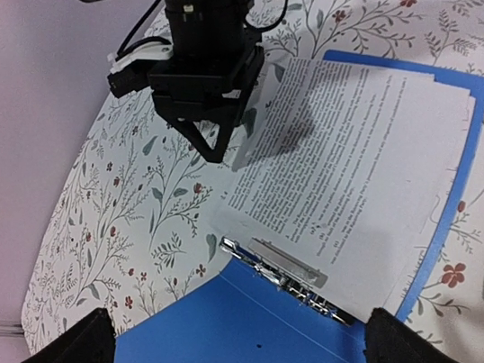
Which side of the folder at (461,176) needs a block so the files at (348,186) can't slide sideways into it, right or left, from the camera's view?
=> Left
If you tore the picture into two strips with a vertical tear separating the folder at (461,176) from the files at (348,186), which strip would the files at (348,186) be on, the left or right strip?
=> Left
